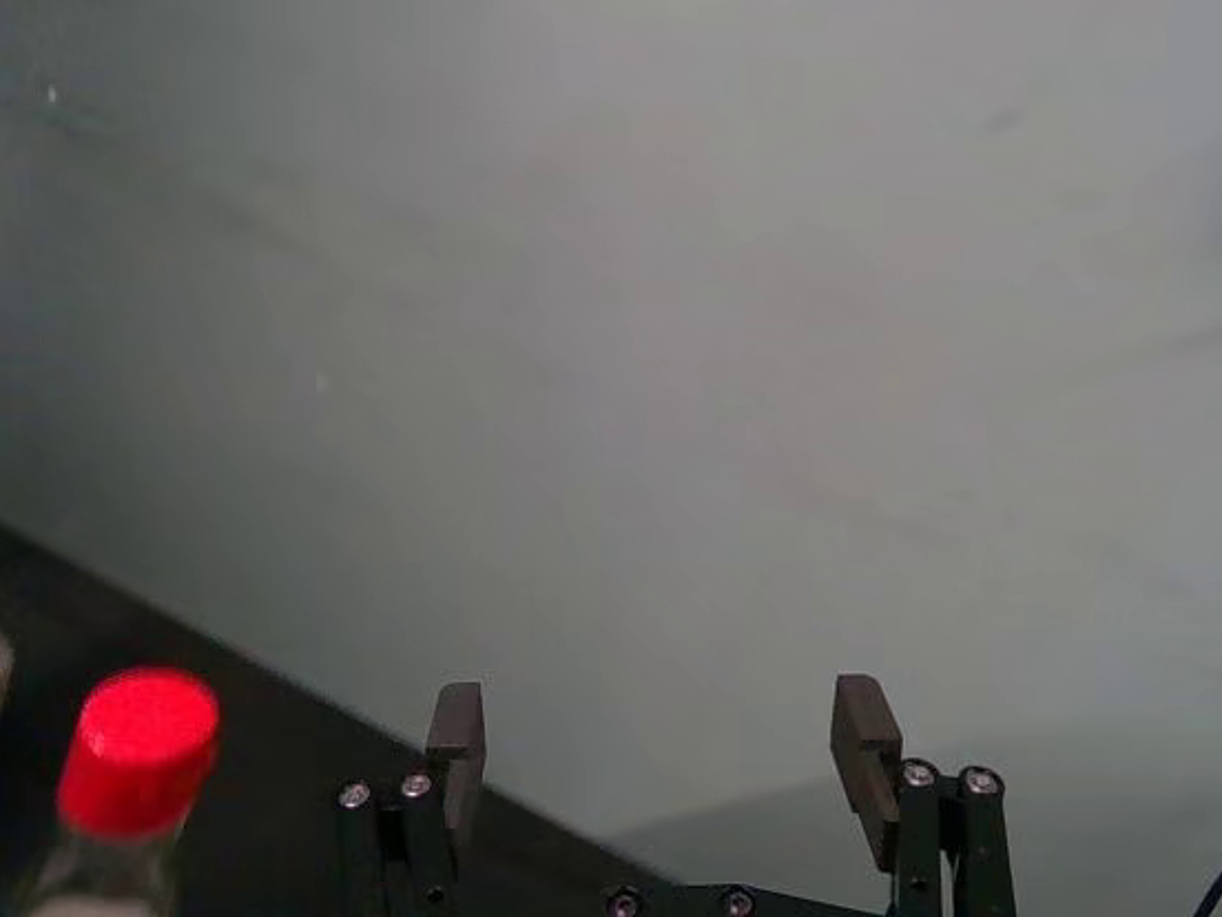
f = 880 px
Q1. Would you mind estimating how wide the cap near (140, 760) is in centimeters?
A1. 3.1cm

